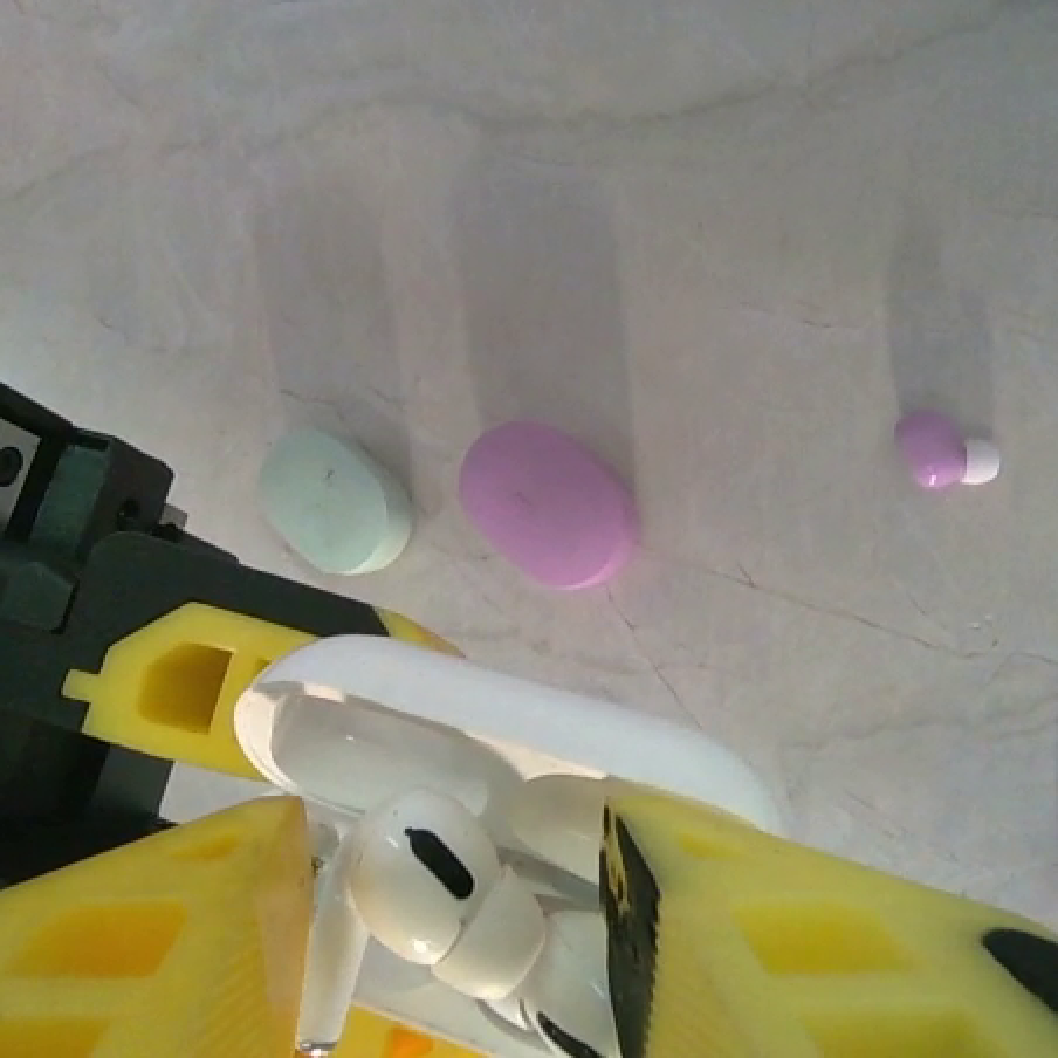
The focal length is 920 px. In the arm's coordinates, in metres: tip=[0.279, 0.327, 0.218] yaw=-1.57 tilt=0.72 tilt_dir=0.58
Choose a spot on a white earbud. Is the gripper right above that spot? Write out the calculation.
White earbud: pixel (429, 876)
Going straight down, the gripper lands at: (510, 816)
Offset right in the picture ≈ -0.006 m
Offset up in the picture ≈ -0.005 m
Picture right, in the arm's axes = (cos(yaw), sin(yaw)) = (cos(-1.57), sin(-1.57)) = (0.001, -1.000)
Picture up, in the arm's axes = (-sin(yaw), cos(yaw)) = (1.000, 0.001)
Move = offset right * picture right + offset up * picture up = -0.006 * (0.001, -1.000) + (-0.005) * (1.000, 0.001) = (-0.005, 0.006) m
Goal = tip + move = (0.279, 0.327) + (-0.005, 0.006) = (0.274, 0.333) m
Length of the move = sqrt((-0.005)^2 + 0.006^2) = 0.008 m
Lined up (within 0.02 m)? 0.008 < 0.02, so yes
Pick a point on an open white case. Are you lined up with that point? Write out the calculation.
Open white case: pixel (511, 729)
Going straight down, the gripper lands at: (510, 816)
Offset right in the picture ≈ 0.002 m
Offset up in the picture ≈ 0.011 m
Picture right, in the arm's axes = (cos(yaw), sin(yaw)) = (cos(-1.57), sin(-1.57)) = (0.001, -1.000)
Picture up, in the arm's axes = (-sin(yaw), cos(yaw)) = (1.000, 0.001)
Move = offset right * picture right + offset up * picture up = 0.002 * (0.001, -1.000) + 0.011 * (1.000, 0.001) = (0.011, -0.002) m
Goal = tip + move = (0.279, 0.327) + (0.011, -0.002) = (0.290, 0.325) m
Length of the move = sqrt(0.011^2 + (-0.002)^2) = 0.011 m
Lined up (within 0.02 m)? 0.011 < 0.02, so yes
